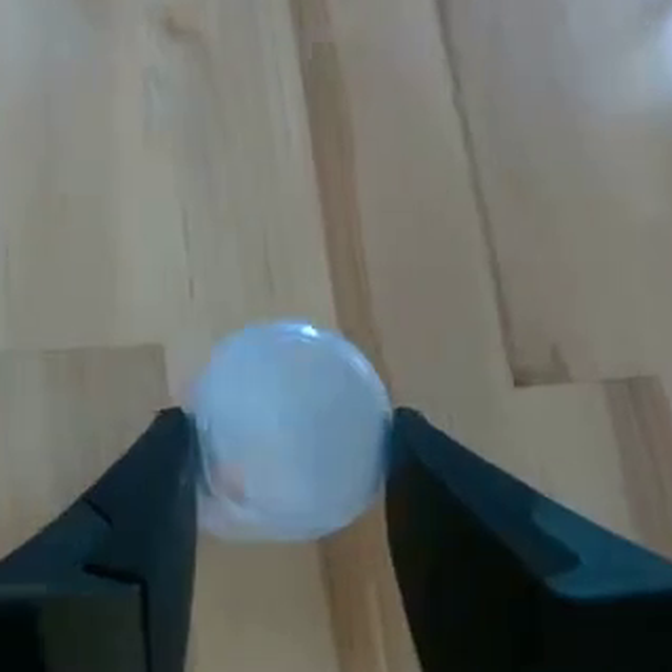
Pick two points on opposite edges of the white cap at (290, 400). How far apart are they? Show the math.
Real size ≈ 3.3 cm
Edges: (290, 323), (290, 540)
Size in the image = 540 - 323 = 217 px
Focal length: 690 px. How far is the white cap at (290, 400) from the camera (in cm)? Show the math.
Depth = focal length · real size / size in the image = 690 · 3.3 / 217 = 10.5 cm
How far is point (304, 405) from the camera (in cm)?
10.5
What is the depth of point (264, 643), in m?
0.154
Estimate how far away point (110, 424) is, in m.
0.160
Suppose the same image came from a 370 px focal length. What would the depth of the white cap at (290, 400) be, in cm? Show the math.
Depth = focal length · real size / size in the image = 370 · 3.3 / 217 = 5.6 cm
